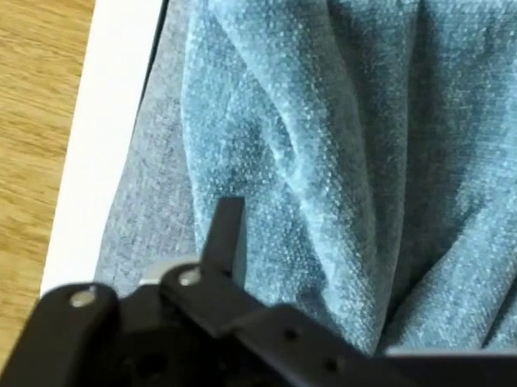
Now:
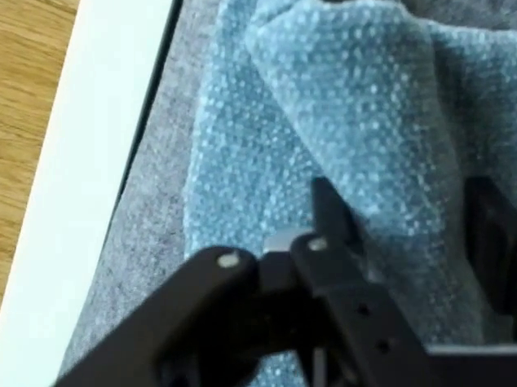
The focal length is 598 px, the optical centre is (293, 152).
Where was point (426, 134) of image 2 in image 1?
[316, 59]
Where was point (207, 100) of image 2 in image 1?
[192, 36]
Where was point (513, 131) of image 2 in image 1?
[385, 55]
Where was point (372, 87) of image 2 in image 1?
[280, 33]
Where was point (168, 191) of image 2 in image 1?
[172, 96]
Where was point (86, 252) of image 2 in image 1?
[119, 142]
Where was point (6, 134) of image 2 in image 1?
[44, 52]
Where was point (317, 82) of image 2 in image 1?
[249, 30]
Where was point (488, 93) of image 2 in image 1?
[367, 31]
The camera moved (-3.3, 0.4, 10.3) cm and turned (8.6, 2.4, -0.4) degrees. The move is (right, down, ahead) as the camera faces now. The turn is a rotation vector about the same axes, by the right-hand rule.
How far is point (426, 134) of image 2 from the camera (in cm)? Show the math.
In image 1: (316, 59)
Lens distortion: small
With the camera's turn undone = (316, 59) rotated by (-8.6, -2.4, 0.4) degrees = (291, 150)
Parallax in x = 291 − 426 = -135 px
Pixels from centre = 291 − 293 = -2 px
Depth = (focal length × move right − pixels from centre × move ahead) / parallax = (598 × (-3.3) − (-2) × 10.3) / (-135) = (-1973.4 − (-20.6)) / (-135) = -1952.8 / (-135) = 14.5 cm
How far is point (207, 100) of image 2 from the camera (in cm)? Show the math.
In image 1: (192, 36)
Lens distortion: small
With the camera's turn undone = (192, 36) rotated by (-8.6, -2.4, 0.4) degrees = (169, 126)
Parallax in x = 169 − 207 = -38 px
Pixels from centre = 169 − 293 = -124 px
Depth = (focal length × move right − pixels from centre × move ahead) / parallax = (598 × (-3.3) − (-124) × 10.3) / (-38) = (-1973.4 − (-1277.2)) / (-38) = -696.2 / (-38) = 18.3 cm
